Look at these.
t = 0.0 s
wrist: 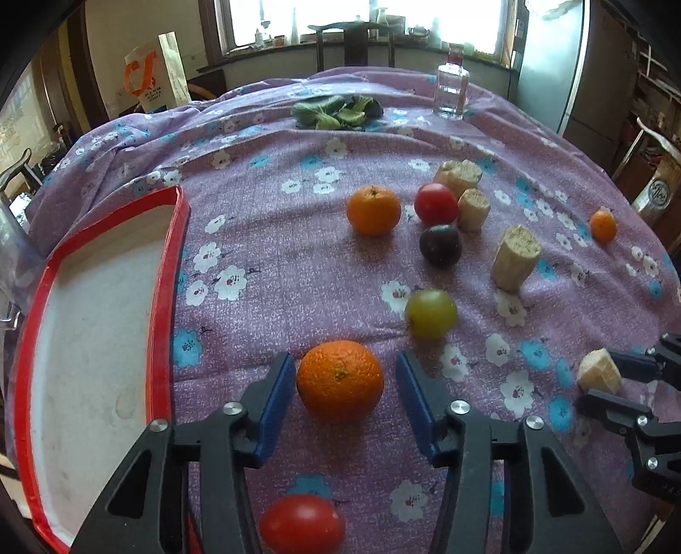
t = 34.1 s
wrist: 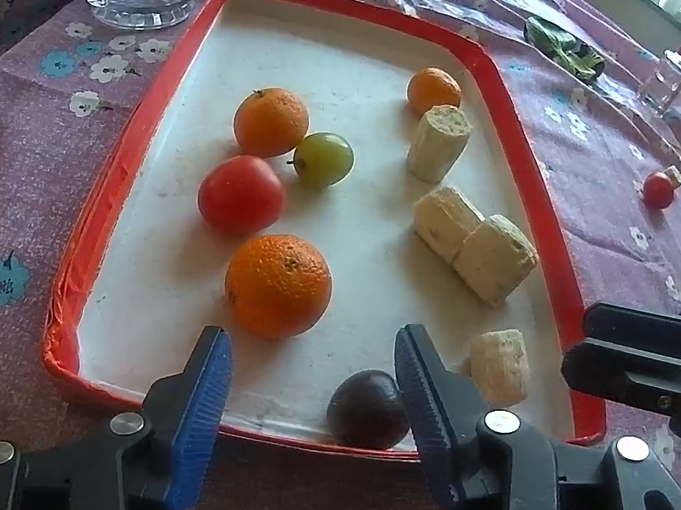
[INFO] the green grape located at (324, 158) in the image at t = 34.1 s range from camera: 8.1 inches
